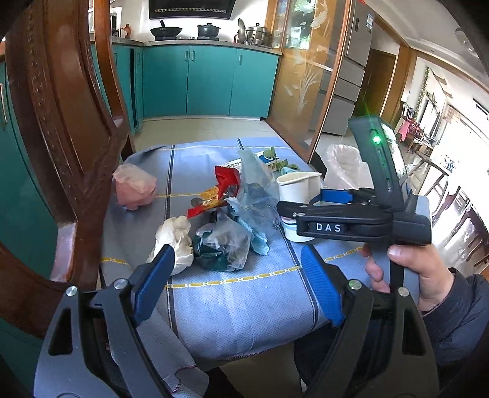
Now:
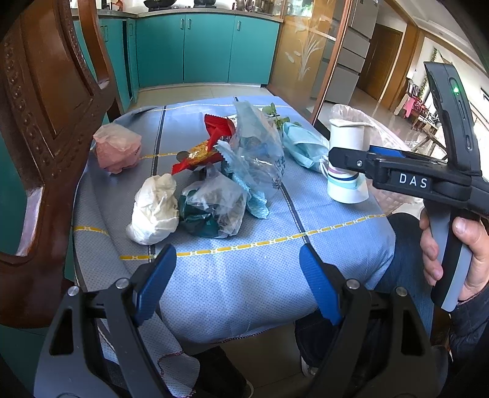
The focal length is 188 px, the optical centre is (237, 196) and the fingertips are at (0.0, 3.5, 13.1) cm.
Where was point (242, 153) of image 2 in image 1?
[247, 198]
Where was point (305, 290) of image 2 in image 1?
[300, 314]
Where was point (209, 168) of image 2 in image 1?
[219, 213]
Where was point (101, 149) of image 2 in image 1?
[121, 188]
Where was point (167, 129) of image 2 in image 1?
[177, 170]
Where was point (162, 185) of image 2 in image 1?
[179, 225]
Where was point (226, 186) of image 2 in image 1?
[234, 229]
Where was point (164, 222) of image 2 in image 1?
[183, 258]
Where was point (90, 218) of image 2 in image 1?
[113, 250]
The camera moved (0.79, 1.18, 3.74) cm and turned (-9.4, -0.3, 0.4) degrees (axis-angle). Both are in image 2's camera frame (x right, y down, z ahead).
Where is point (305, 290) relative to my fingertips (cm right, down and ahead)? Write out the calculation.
Match in image 1: (300, 314)
Lens distortion: too large to triangulate
Depth by eye ≈ 16.1 cm
Right of the camera ≈ 6.8 cm
Down from the camera ≈ 9.3 cm
From the fingertips = (right, down, depth) − fingertips = (6.8, 9.3, 16.1) − (0.0, 3.5, 13.1) = (6.8, 5.8, 3.0) cm
Between the fingers? no
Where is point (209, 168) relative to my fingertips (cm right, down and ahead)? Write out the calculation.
Match in image 1: (219, 213)
Lens distortion: small
With the camera's turn undone = (219, 213) rotated by (9.4, 0.3, -0.4) degrees = (220, 182)
Parallax in y = 182 − 168 = 14 px
Pixels from centre = 182 − 196 = -14 px
Depth = (focal length × move down − pixels from centre × move ahead) ÷ parallax = (188 × 1.18 − (-14) × 3.74) ÷ 14 = (221.84 − (-52.36)) ÷ 14 = 274.2 ÷ 14 = 19.6 cm
Right of the camera = (x − centre x) × depth ÷ focal length = (209 − 237) × 19.6 ÷ 188 = -2.9 cm
Down from the camera = (y − centre y) × depth ÷ focal length = (168 − 196) × 19.6 ÷ 188 = -2.9 cm
From the fingertips = (right, down, depth) − fingertips = (-2.9, -2.9, 19.6) − (0.0, 3.5, 13.1) = (-2.9, -6.4, 6.5) cm
Between the fingers? no
